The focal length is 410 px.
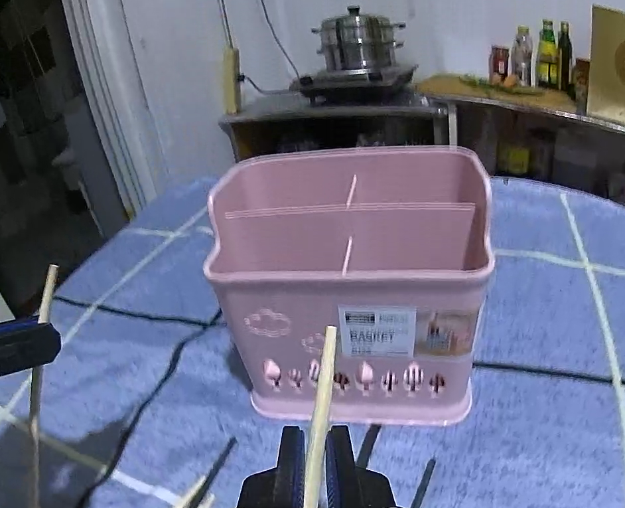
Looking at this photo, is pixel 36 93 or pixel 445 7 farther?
pixel 36 93

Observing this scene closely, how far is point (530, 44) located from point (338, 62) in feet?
2.21

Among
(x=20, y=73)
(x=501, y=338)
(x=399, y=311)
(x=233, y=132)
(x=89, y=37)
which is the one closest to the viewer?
(x=399, y=311)

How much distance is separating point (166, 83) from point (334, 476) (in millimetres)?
1255

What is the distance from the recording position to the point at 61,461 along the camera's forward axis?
0.764 ft

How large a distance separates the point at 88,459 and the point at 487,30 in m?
1.58

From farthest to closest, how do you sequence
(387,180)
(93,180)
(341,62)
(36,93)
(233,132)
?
1. (36,93)
2. (93,180)
3. (233,132)
4. (341,62)
5. (387,180)

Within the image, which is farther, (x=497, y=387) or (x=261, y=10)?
(x=261, y=10)

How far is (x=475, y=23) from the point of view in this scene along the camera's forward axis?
4.002 ft

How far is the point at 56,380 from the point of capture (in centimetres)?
31.1

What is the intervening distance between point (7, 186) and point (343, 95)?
110.69 inches

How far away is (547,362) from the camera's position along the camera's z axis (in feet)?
0.82

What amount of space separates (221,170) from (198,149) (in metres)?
0.14

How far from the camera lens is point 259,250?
0.24 m

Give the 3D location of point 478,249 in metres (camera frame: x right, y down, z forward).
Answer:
(0.087, -0.005, 0.203)

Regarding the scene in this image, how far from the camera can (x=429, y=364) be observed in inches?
8.21

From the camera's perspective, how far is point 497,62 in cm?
123.5

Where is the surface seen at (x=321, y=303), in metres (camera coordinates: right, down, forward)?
(0.004, 0.024, 0.198)

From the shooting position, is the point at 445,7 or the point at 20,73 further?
the point at 20,73

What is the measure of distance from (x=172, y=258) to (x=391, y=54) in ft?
3.55

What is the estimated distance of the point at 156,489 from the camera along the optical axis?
0.21 m

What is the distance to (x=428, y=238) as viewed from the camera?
0.22 meters

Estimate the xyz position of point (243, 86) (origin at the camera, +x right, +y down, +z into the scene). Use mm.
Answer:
(-242, -617, 1387)
